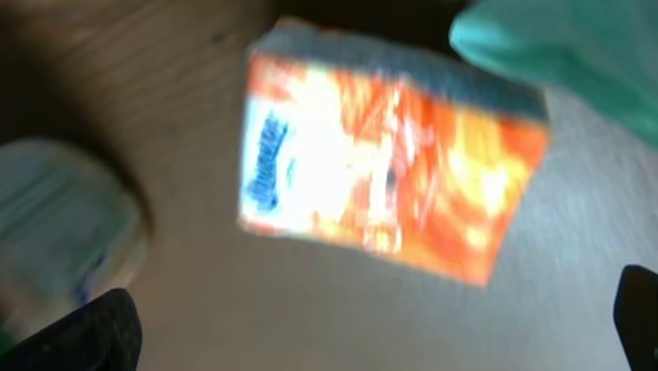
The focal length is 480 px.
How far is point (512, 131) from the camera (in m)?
0.103
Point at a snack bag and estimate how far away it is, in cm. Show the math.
Position in the image: (394, 140)
Opposite edges: (247, 120), (525, 184)
Span in the image = √((525 − 247)² + (184 − 120)²) = 285 px
Real span ≈ 6.6 cm
Depth = focal length × real span / span in the image = 480 × 6.6 / 285 = 11.1 cm
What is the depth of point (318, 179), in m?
0.116
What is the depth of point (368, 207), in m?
0.117
